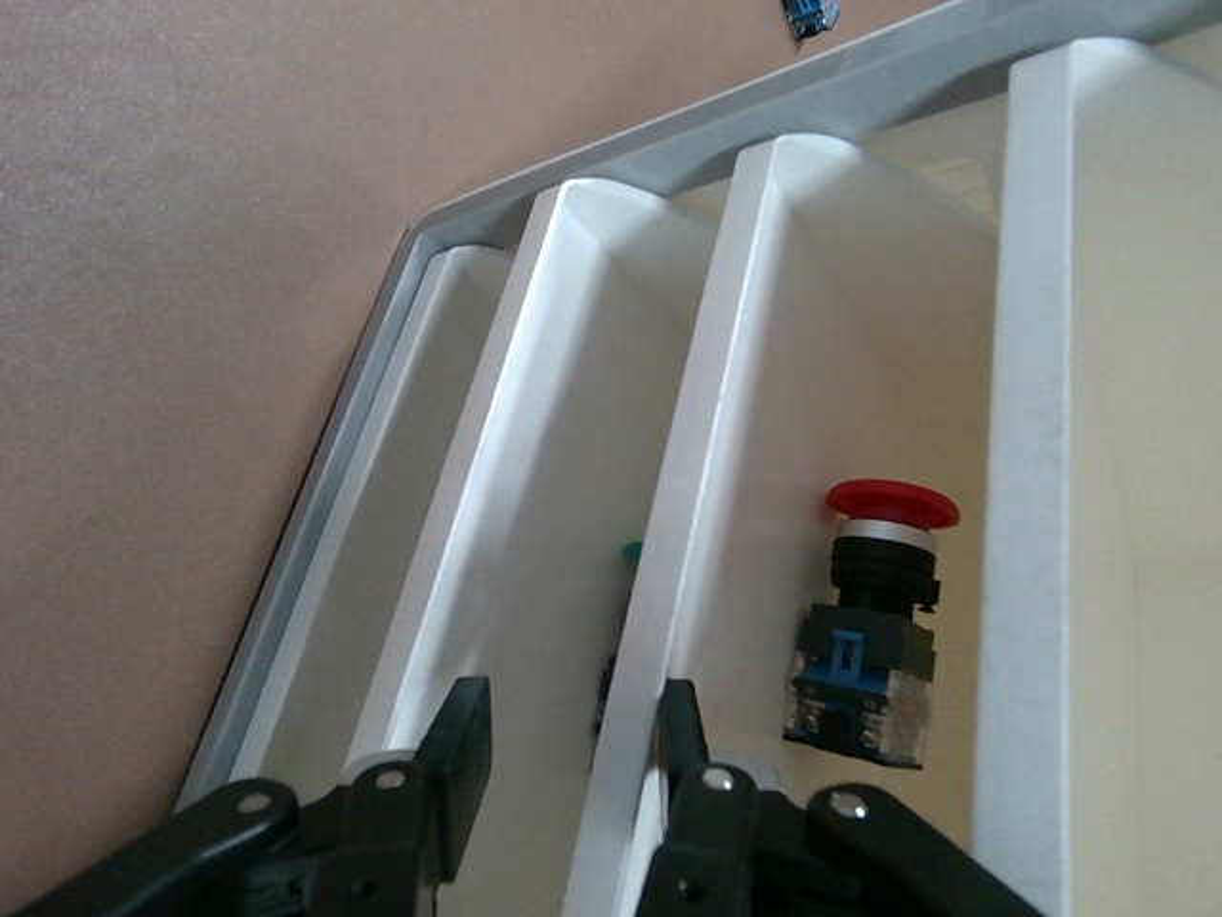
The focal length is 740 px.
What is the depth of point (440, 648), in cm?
18.6
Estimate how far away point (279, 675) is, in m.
0.226
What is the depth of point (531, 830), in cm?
20.3
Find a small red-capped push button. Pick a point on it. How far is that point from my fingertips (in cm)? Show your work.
Where the fingertips would meet: pixel (570, 746), depth ≈ 16.4 cm
Small red-capped push button: pixel (871, 497), depth ≈ 22.3 cm
Forward = object depth − fingertip depth = 22.3 − 16.4 = 5.9 cm
Right of the fingertips ≈ 8.7 cm
Down from the fingertips ≈ -5.3 cm
Distance = √(forward² + right² + down²) = √(5.9² + 8.7² + (-5.3)²) = 11.8 cm
